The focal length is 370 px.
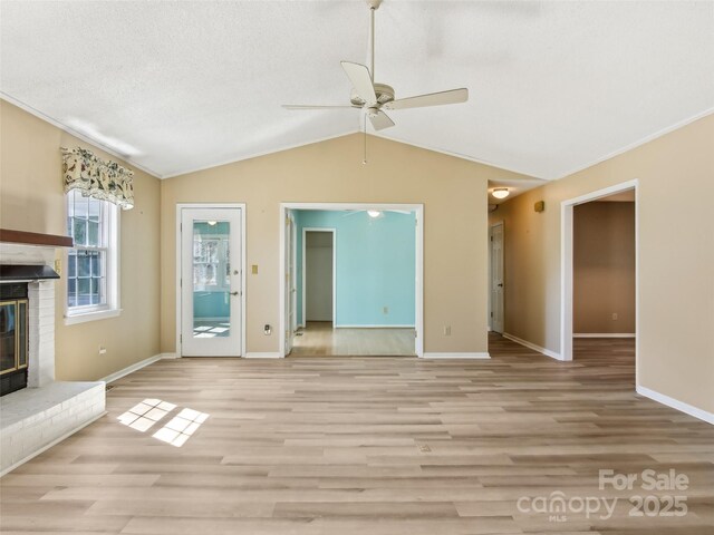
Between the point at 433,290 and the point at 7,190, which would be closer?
the point at 7,190

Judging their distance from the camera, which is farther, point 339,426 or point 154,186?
point 154,186

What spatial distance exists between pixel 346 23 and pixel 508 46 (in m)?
1.28

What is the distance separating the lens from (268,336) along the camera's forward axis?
17.6ft

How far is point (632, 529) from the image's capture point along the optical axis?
1817 millimetres

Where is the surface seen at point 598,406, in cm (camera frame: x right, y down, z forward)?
(227, 131, 345)

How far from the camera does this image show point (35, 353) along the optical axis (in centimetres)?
308

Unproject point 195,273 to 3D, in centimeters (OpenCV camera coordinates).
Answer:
(-237, 9, 538)

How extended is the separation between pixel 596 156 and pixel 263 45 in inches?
156

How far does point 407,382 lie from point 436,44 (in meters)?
3.36

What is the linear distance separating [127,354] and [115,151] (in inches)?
97.4

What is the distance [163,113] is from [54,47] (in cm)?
115

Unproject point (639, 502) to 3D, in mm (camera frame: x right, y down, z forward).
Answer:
(1568, 1302, 2031)

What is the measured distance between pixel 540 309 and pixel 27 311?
20.8ft

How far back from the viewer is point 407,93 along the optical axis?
3910mm

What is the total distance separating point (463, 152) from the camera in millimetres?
5242

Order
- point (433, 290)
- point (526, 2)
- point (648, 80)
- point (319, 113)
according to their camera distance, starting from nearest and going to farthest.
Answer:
point (526, 2) → point (648, 80) → point (319, 113) → point (433, 290)

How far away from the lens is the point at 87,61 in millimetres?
2688

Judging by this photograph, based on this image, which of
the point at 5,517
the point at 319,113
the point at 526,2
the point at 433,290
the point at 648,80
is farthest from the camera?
the point at 433,290

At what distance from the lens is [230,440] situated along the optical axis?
2.72 meters

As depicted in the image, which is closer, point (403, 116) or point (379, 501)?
point (379, 501)

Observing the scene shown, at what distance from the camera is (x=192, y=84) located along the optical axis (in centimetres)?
326

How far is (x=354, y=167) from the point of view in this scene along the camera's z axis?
542 cm
